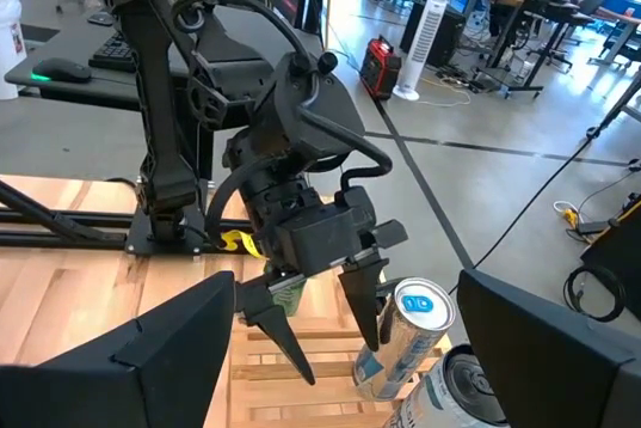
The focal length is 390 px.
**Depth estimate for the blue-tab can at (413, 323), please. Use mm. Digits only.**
304

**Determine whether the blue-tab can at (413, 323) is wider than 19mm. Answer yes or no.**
yes

